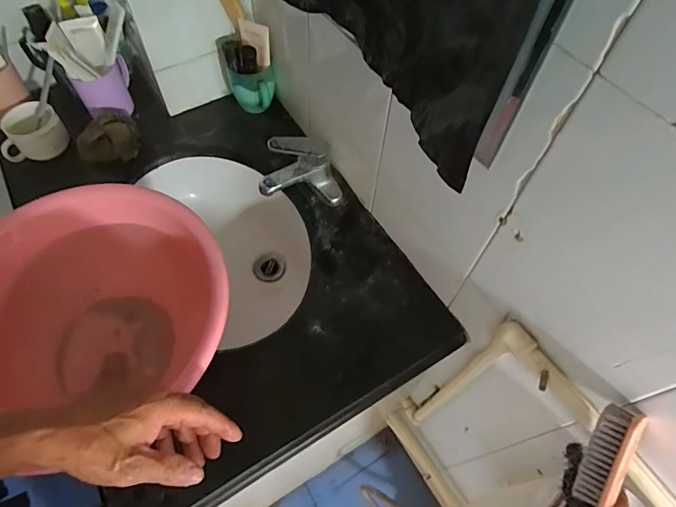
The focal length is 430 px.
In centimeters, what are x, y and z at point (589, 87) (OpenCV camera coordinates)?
(17.8, -11.8, 31.3)

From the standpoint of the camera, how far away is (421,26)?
388 mm

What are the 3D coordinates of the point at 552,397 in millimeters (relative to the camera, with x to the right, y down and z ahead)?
(254, 170, 520)

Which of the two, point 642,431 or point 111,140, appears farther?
point 111,140

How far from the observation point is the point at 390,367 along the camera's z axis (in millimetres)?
594

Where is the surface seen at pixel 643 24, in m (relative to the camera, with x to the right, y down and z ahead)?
(0.186, -0.140, 0.270)

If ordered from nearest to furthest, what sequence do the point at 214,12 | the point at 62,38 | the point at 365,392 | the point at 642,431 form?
1. the point at 642,431
2. the point at 365,392
3. the point at 62,38
4. the point at 214,12

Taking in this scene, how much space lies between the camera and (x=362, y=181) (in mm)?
734

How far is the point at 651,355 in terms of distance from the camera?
0.371 meters

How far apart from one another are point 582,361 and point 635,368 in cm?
5.5

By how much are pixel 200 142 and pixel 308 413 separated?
20.77 inches

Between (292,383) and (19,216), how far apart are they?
1.420 feet

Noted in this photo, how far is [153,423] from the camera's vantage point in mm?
345

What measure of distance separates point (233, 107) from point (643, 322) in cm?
78.8

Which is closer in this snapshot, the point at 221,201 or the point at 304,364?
the point at 304,364

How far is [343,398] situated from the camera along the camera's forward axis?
582mm

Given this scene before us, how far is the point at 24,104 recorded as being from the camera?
776mm

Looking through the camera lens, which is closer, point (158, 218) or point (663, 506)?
point (663, 506)

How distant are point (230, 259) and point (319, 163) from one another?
0.310 meters

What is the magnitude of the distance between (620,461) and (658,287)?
0.554 feet

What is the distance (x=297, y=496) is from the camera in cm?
119.1

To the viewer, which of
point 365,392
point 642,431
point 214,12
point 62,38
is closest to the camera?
point 642,431

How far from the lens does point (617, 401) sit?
0.424 metres
